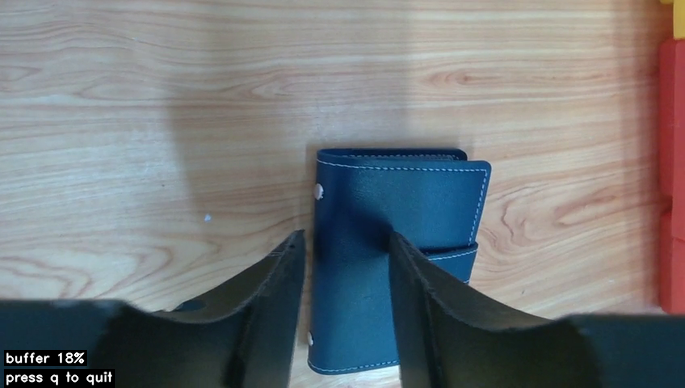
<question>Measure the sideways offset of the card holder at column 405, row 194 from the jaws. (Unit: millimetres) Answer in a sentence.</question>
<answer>The TCP must translate sideways to align with the card holder at column 405, row 194, by 25 millimeters right.</answer>
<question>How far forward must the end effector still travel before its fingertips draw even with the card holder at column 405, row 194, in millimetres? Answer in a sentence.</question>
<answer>The approach-axis offset between the TCP and the card holder at column 405, row 194 is 12 millimeters.</answer>
